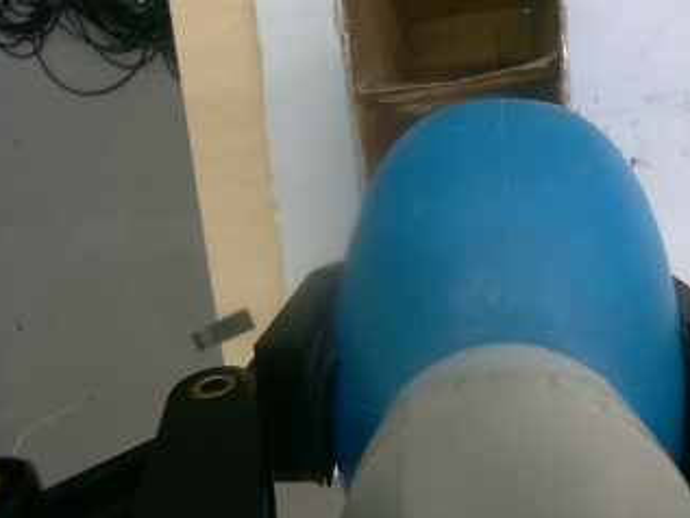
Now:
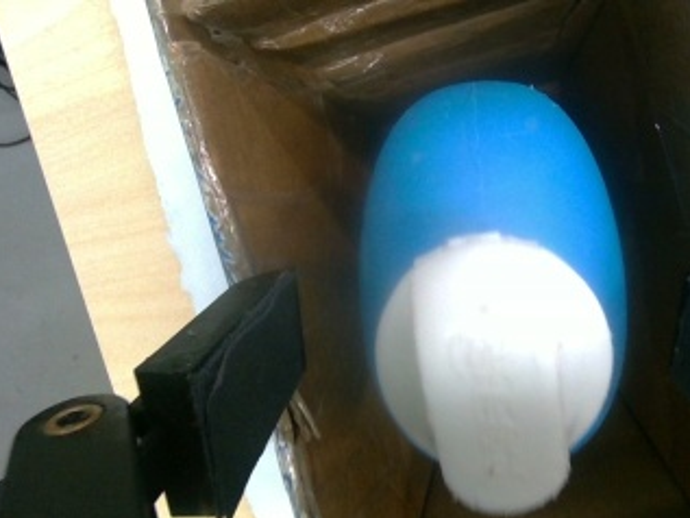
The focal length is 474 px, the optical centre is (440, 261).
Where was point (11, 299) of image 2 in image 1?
[73, 227]
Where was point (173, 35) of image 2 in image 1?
[353, 103]
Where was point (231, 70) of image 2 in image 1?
[367, 112]
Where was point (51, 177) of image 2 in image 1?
[193, 137]
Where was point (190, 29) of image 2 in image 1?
[358, 99]
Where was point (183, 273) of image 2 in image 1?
[276, 212]
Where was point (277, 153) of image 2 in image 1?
[379, 152]
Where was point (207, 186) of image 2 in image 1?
[358, 164]
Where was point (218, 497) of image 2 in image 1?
on the gripper
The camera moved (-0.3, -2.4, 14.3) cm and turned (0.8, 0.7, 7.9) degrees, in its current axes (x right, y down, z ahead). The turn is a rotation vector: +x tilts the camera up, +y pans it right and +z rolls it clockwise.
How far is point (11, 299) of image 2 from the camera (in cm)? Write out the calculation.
Match in image 1: (73, 227)
Lens distortion: small
Corrected for the turn = (73, 227) rotated by (-0.8, -0.7, -7.9) degrees = (63, 285)
Disparity in x = 63 - 11 = 52 px
Pixels from centre = 63 - 440 = -377 px
Depth = (focal length * move right - pixels from centre * move ahead) / disparity = (474 * (-0.3) - (-377) * 14.3) / 52 = (-142.2 - (-5391.1)) / 52 = 5248.9 / 52 = 100.9 cm
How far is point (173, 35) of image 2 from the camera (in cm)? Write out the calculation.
Match in image 1: (353, 103)
Lens distortion: small
Corrected for the turn = (353, 103) rotated by (-0.8, -0.7, -7.9) degrees = (327, 124)
Disparity in x = 327 - 173 = 154 px
Pixels from centre = 327 - 440 = -113 px
Depth = (focal length * move right - pixels from centre * move ahead) / disparity = (474 * (-0.3) - (-113) * 14.3) / 154 = (-142.2 - (-1615.9)) / 154 = 1473.7 / 154 = 9.6 cm
